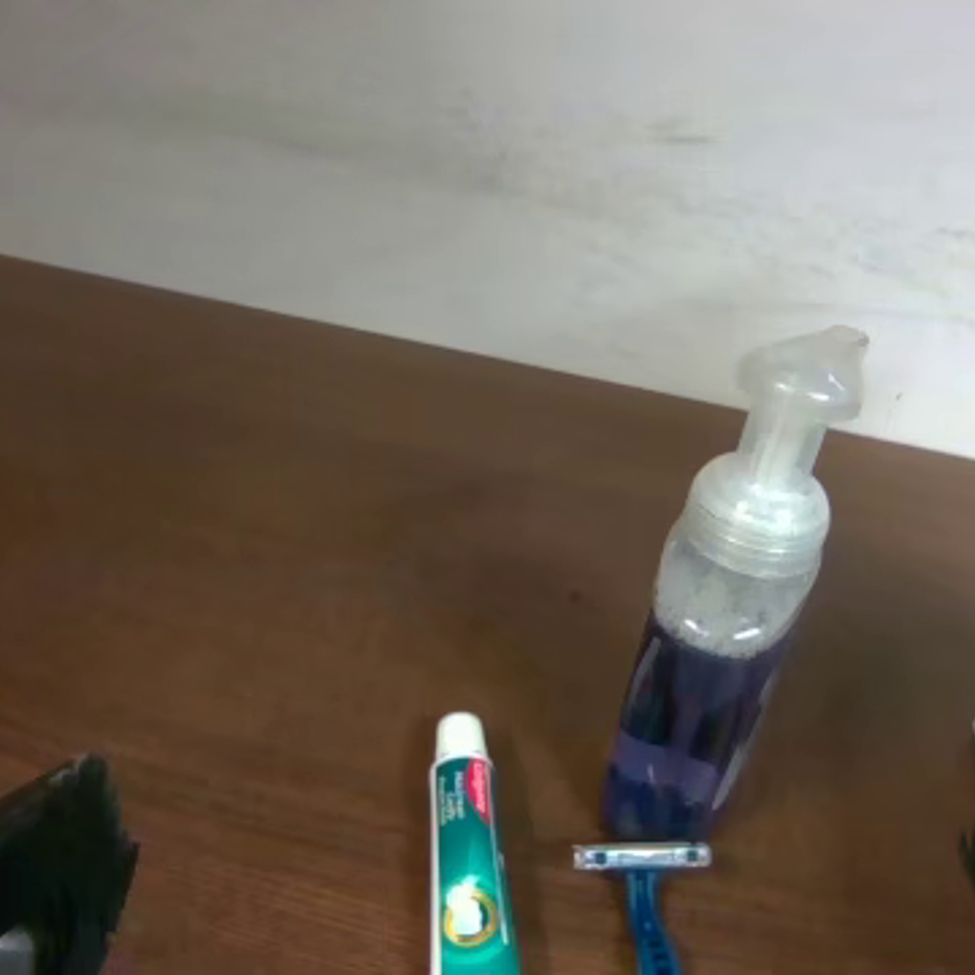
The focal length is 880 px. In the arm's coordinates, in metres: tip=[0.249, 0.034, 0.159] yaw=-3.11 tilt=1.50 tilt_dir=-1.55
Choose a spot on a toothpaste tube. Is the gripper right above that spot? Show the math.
Toothpaste tube: pixel (461, 870)
Where the gripper would land: below the picture
Gap right in the picture ≈ -0.003 m
Gap up in the picture ≈ 0.102 m
Picture right, in the arm's axes = (cos(yaw), sin(yaw)) = (cos(-3.11), sin(-3.11)) = (-1.000, -0.032)
Picture up, in the arm's axes = (-sin(yaw), cos(yaw)) = (0.032, -1.000)
Move = gap right × picture right + gap up × picture up = -0.003 × (-1.000, -0.032) + 0.102 × (0.032, -1.000) = (0.006, -0.102) m
Goal = tip + move = (0.249, 0.034) + (0.006, -0.102) = (0.255, -0.068) m
Length of the move = √(0.006² + (-0.102)²) = 0.102 m
Lined up (within 0.02 m)? 0.102 ≥ 0.02, so no
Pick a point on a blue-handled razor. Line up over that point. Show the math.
Blue-handled razor: pixel (637, 862)
Where the gripper would land: below the picture
Gap right in the picture ≈ 0.055 m
Gap up in the picture ≈ 0.120 m
Picture right, in the arm's axes = (cos(yaw), sin(yaw)) = (cos(-3.11), sin(-3.11)) = (-1.000, -0.032)
Picture up, in the arm's axes = (-sin(yaw), cos(yaw)) = (0.032, -1.000)
Move = gap right × picture right + gap up × picture up = 0.055 × (-1.000, -0.032) + 0.120 × (0.032, -1.000) = (-0.051, -0.122) m
Goal = tip + move = (0.249, 0.034) + (-0.051, -0.122) = (0.198, -0.088) m
Length of the move = √((-0.051)² + (-0.122)²) = 0.132 m
Lined up already (within 0.02 m)? 0.132 ≥ 0.02, so no
